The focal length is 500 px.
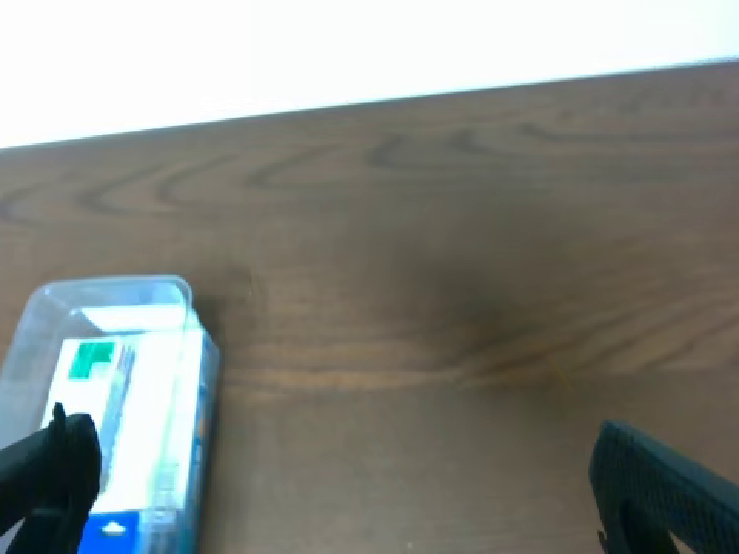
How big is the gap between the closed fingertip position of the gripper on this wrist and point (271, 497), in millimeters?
317

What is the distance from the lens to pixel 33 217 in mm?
540

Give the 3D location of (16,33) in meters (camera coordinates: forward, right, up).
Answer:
(0.474, -0.352, 0.243)

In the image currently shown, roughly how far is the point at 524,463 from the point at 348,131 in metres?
0.38

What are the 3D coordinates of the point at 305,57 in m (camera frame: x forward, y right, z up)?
(0.523, -0.068, 0.232)

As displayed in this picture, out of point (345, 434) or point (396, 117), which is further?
point (396, 117)

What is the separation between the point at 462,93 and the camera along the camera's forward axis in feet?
1.91

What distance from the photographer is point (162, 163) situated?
0.57 m

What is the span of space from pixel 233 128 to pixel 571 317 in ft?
1.39

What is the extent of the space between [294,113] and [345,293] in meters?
0.26

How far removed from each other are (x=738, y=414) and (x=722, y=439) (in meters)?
0.02

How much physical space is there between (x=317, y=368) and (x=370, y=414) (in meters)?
0.06

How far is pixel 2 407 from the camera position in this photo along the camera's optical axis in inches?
13.05

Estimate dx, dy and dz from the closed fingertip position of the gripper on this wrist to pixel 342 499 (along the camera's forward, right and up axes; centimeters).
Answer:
(27.7, -1.5, -13.1)

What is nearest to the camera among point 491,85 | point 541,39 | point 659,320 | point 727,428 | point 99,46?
point 727,428

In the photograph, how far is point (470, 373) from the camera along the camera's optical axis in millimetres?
413

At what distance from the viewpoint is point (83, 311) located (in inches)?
15.43

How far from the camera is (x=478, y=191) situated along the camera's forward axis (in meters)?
0.51

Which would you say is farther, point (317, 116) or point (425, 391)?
point (317, 116)

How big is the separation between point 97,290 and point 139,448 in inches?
4.96

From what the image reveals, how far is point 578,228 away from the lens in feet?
1.56

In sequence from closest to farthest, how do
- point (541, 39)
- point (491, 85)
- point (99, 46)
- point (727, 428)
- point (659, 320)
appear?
1. point (727, 428)
2. point (659, 320)
3. point (99, 46)
4. point (541, 39)
5. point (491, 85)

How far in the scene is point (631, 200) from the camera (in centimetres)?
48.6

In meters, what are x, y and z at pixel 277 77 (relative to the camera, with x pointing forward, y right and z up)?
(0.540, -0.101, 0.218)

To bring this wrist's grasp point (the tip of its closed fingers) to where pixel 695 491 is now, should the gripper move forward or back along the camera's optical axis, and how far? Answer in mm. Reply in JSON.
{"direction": "back", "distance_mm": 24}

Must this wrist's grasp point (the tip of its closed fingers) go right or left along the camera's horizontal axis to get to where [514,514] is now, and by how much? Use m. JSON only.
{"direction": "right", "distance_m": 0.108}

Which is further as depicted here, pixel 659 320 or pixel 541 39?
pixel 541 39
